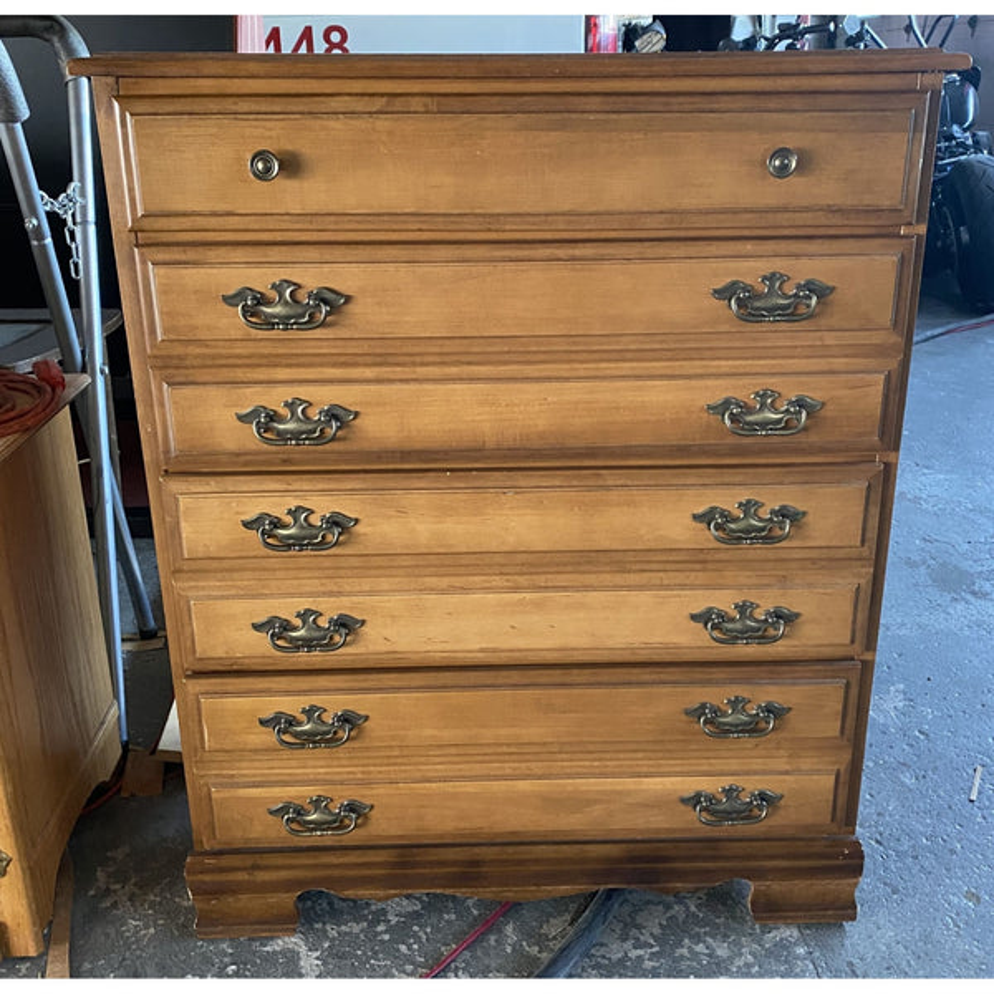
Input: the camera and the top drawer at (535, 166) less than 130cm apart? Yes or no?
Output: No
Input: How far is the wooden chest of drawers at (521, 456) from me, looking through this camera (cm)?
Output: 175.9cm
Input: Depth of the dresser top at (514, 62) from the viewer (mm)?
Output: 1610mm
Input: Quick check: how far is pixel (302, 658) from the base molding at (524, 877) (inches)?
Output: 15.6in
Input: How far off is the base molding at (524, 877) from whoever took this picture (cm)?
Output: 194.8cm
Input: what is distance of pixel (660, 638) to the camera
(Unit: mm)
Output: 1855mm
